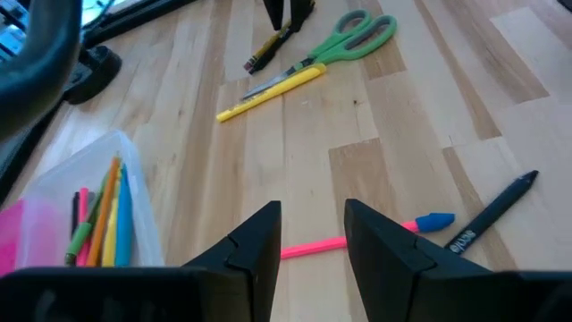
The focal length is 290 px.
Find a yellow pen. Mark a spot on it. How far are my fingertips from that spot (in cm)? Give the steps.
Where the fingertips would meet: pixel (315, 214), depth ≈ 11.0 cm
Yellow pen: pixel (313, 71), depth ≈ 32.2 cm
Forward = object depth - fingertip depth = 32.2 - 11.0 = 21.2 cm
Right of the fingertips ≈ 1.8 cm
Down from the fingertips ≈ -12.3 cm
Straight-line distance = √(forward² + right² + down²) = √(21.2² + 1.8² + (-12.3)²) = 24.6 cm
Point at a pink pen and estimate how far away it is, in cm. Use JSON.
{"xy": [84, 192], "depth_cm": 34.1}
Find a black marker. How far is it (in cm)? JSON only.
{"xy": [519, 187], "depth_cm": 18.9}
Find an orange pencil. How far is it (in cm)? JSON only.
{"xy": [110, 184], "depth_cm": 32.7}
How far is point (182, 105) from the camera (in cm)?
39.6
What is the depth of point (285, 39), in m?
0.39
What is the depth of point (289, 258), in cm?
22.6
